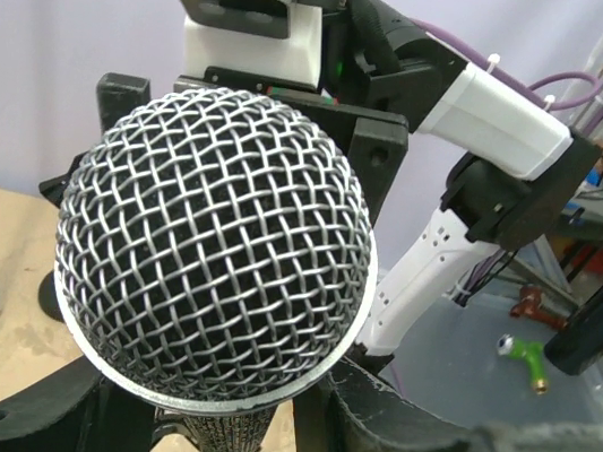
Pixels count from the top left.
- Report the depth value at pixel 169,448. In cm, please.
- approximately 58cm
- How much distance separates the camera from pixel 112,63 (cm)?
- approximately 72cm
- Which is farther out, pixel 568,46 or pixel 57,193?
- pixel 568,46
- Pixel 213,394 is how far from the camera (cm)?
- approximately 8cm
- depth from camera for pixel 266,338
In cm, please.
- approximately 7cm
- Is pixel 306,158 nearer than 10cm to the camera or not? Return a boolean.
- true
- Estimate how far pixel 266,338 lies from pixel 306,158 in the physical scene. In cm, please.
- approximately 3cm
